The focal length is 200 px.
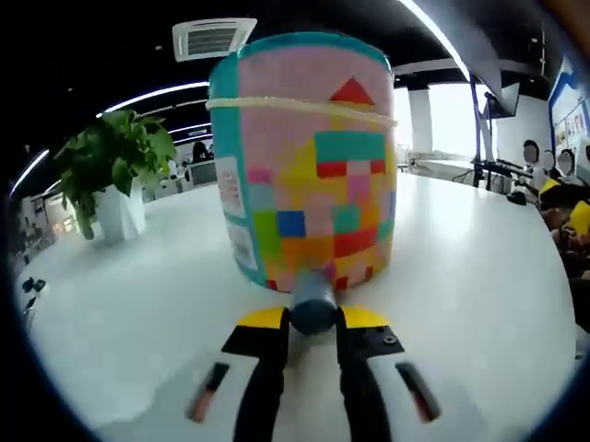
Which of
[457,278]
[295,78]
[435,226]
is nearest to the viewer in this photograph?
[295,78]

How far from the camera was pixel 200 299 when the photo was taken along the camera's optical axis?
15.3cm

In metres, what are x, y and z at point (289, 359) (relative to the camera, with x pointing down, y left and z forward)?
(0.086, 0.011, 0.101)

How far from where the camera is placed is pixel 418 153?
379.9 cm

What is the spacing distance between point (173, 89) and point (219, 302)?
4073mm

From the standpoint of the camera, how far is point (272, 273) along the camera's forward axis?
0.520 feet

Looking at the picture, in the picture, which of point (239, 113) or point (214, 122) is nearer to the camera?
point (239, 113)

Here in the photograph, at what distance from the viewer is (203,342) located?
109mm

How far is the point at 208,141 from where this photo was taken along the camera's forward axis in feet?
17.20

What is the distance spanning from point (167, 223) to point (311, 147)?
43.3cm

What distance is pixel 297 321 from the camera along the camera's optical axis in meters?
0.10

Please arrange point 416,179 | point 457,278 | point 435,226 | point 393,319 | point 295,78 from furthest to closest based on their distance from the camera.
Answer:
point 416,179, point 435,226, point 457,278, point 393,319, point 295,78

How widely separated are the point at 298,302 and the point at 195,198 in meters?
0.67

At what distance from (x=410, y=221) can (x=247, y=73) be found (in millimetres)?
300

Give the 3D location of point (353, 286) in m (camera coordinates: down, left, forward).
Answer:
(0.056, -0.040, 0.163)

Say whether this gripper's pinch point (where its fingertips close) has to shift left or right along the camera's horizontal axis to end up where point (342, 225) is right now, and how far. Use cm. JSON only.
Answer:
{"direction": "right", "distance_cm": 2.7}

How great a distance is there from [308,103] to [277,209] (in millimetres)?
74

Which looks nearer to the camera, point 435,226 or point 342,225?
point 342,225

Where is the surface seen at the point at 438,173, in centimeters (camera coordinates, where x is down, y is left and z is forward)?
(-56.7, -146.7, 178.0)

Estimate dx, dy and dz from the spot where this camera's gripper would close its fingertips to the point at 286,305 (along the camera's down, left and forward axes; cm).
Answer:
(1.6, 1.5, 2.5)

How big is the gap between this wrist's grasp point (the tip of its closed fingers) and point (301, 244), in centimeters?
3.9

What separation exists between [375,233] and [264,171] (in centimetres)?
9.9

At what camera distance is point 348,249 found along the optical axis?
14.6 centimetres

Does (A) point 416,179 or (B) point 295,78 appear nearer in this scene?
(B) point 295,78

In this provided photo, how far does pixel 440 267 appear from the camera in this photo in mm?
169

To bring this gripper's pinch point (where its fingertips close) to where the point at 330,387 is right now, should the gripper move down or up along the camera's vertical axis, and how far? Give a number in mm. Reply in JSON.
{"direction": "down", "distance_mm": 42}

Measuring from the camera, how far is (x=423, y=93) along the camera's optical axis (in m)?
3.29
